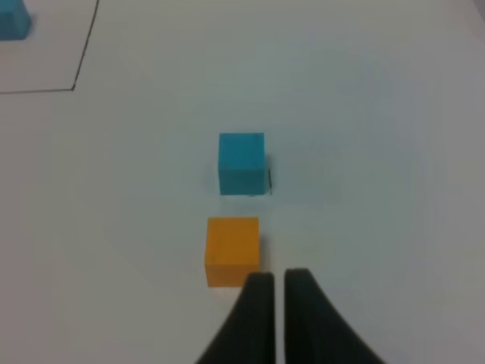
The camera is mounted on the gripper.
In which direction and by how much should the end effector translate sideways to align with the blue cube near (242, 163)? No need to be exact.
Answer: Left by 8 millimetres.
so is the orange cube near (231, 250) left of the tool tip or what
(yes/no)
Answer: Yes.
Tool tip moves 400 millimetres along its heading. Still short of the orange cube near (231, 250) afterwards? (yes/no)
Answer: No.
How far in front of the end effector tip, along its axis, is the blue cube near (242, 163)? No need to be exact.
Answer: ~288 millimetres.
